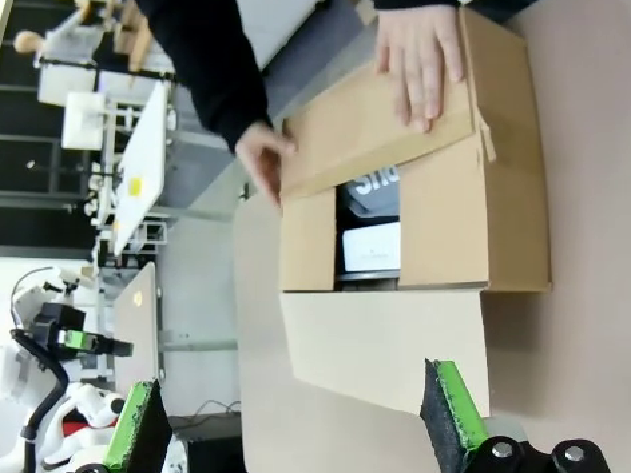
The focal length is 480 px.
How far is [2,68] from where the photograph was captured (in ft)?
14.65

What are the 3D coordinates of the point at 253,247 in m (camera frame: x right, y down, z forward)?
(-0.129, 0.023, 1.005)

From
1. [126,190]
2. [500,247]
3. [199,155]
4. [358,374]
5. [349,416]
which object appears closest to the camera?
[500,247]

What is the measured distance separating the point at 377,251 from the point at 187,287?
3.72 meters

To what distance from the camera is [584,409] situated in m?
0.37

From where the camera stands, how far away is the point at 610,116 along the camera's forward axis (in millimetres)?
370

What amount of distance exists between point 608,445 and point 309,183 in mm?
432

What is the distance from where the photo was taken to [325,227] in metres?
0.57

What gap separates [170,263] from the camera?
4.56 metres

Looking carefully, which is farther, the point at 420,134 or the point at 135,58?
the point at 135,58

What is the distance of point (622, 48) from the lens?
35.3 cm

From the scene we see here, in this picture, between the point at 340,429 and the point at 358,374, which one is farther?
the point at 340,429

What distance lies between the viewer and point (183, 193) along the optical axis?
4.13 metres

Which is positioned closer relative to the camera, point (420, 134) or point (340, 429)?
point (420, 134)

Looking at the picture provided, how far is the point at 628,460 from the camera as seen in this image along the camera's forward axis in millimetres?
323

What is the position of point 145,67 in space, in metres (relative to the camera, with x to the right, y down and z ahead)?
(-0.982, -1.012, 2.636)

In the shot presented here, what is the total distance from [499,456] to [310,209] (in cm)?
51.8

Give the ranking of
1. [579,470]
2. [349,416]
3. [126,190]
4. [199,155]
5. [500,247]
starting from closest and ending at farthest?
[579,470]
[500,247]
[349,416]
[126,190]
[199,155]

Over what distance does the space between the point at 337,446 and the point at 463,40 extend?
585mm

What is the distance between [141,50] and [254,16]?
68.5 centimetres

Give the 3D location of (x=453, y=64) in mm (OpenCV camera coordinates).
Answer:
(119, -147, 389)

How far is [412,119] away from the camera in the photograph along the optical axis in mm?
432

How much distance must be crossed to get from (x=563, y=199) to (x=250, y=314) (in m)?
0.72
